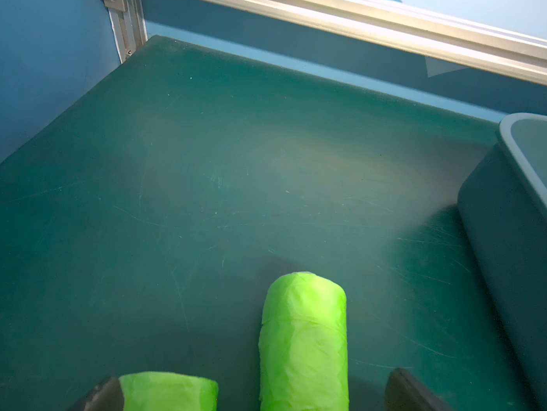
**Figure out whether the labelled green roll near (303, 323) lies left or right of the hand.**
Right.

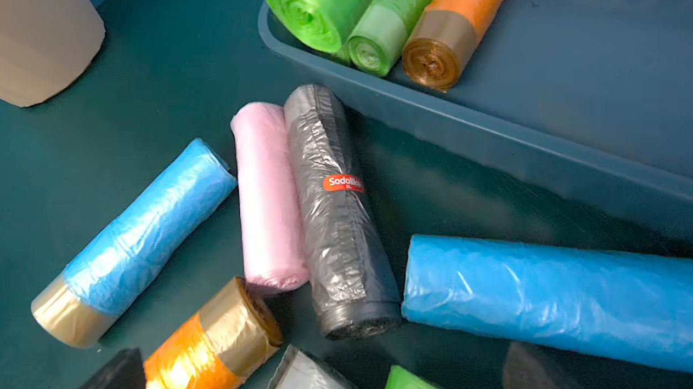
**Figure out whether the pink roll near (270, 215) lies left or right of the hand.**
Left.

